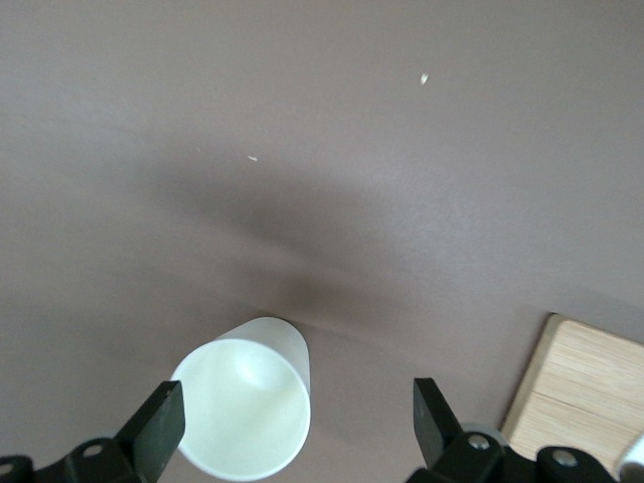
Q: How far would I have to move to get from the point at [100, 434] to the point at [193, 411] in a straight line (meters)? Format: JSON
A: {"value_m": 0.13}
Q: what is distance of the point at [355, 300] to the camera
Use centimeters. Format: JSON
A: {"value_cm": 27}
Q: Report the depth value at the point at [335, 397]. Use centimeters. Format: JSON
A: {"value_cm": 28}
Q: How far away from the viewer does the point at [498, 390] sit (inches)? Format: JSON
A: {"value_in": 11}
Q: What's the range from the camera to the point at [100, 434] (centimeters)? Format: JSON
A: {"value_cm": 29}
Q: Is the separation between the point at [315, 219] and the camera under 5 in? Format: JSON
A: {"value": false}
